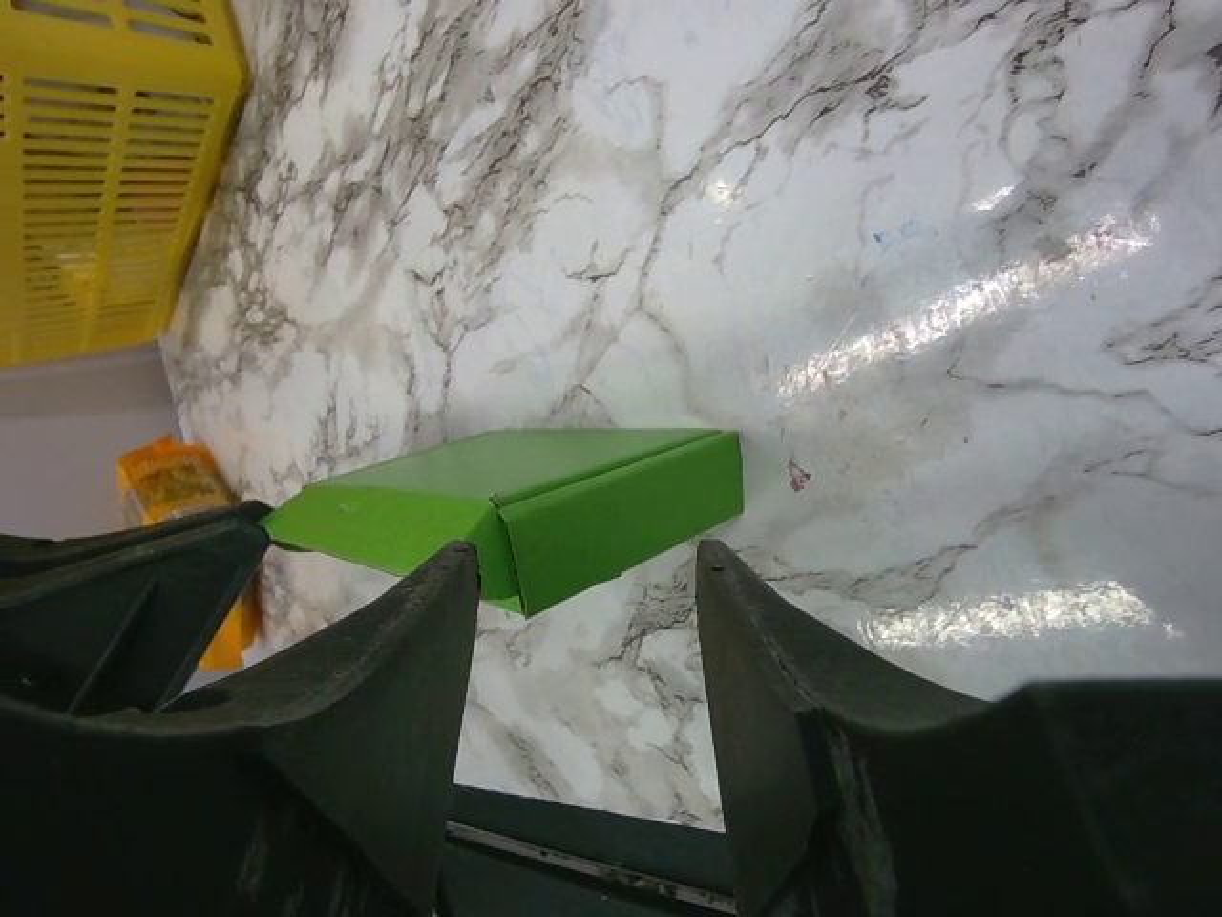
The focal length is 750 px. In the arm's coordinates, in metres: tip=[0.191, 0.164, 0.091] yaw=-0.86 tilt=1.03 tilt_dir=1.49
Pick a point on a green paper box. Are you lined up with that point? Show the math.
Green paper box: pixel (562, 507)
Going straight down, the gripper lands at: (818, 491)
Error right in the image ~ -0.025 m
Error up in the image ~ 0.003 m
Image right, in the arm's axes = (cos(yaw), sin(yaw)) = (cos(-0.86), sin(-0.86)) = (0.652, -0.758)
Image up, in the arm's axes = (-sin(yaw), cos(yaw)) = (0.758, 0.652)
Move = error right * image right + error up * image up = -0.025 * (0.652, -0.758) + 0.003 * (0.758, 0.652) = (-0.014, 0.021) m
Goal = tip + move = (0.191, 0.164) + (-0.014, 0.021) = (0.177, 0.185) m
Length of the move = sqrt((-0.014)**2 + 0.021**2) = 0.025 m
Lined up (within 0.02 m)? 0.025 >= 0.02, so no
